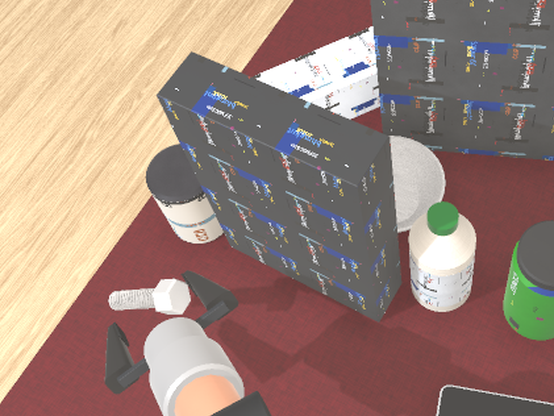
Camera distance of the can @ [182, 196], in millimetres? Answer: 880 mm.
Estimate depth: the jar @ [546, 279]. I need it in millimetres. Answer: 729 mm.
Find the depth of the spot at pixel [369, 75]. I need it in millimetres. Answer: 965 mm.
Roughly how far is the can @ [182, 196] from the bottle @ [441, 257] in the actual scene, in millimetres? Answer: 283 mm.
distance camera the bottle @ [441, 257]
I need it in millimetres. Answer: 780 mm.
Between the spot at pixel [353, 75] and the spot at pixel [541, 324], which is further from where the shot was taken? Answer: The spot at pixel [353, 75].
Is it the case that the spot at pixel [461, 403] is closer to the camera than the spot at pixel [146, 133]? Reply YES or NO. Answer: YES.
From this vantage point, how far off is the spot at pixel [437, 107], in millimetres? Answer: 902 mm.
